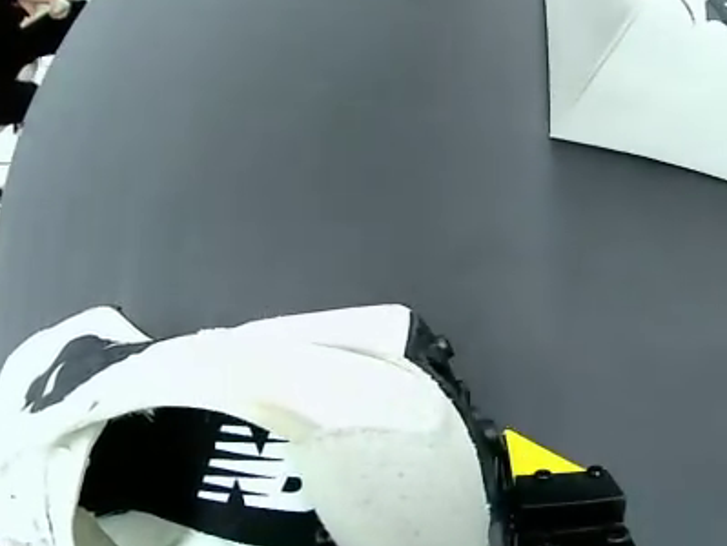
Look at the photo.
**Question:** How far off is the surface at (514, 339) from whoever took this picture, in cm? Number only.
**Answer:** 22.1

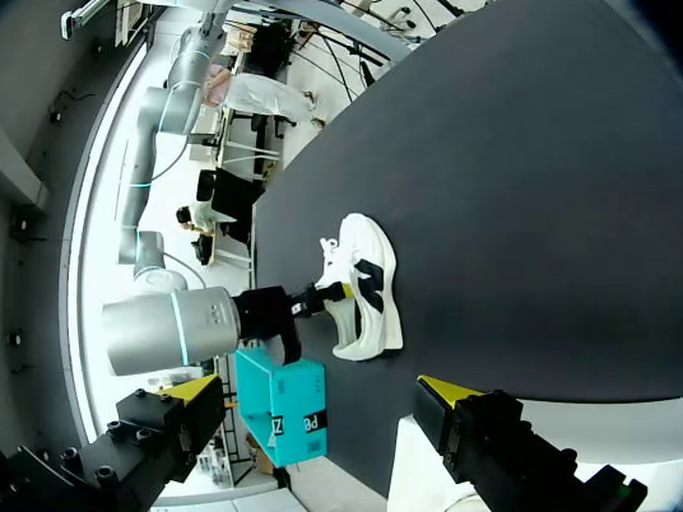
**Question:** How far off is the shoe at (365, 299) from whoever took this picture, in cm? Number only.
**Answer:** 45.0

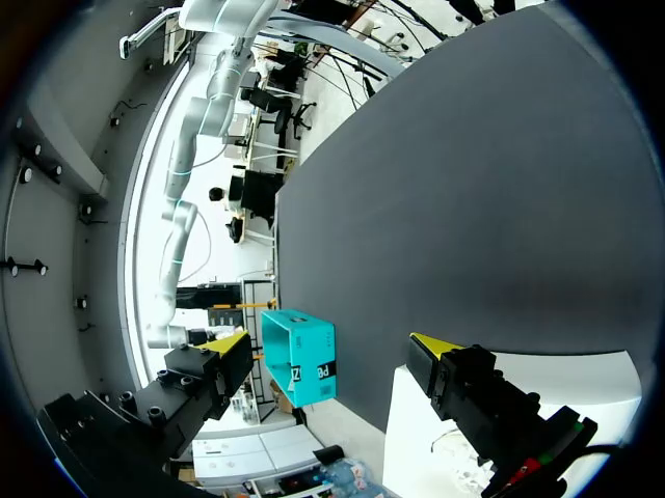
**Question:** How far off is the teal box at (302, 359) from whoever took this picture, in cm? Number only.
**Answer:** 62.6

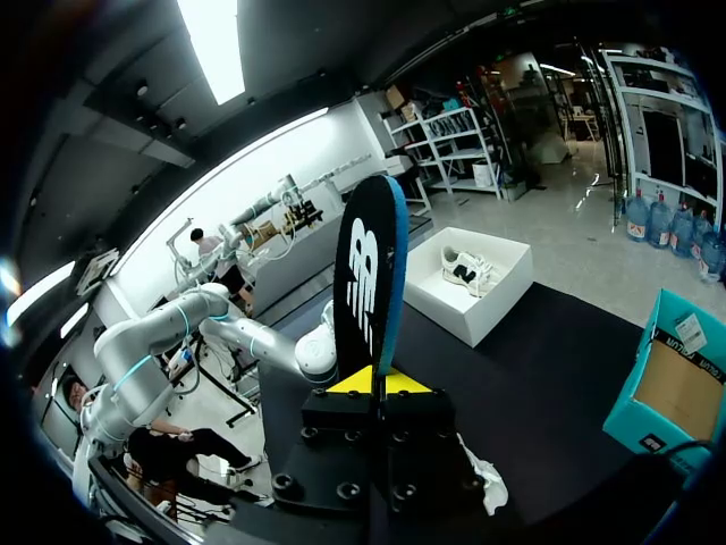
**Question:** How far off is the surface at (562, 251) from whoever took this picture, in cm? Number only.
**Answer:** 169.0

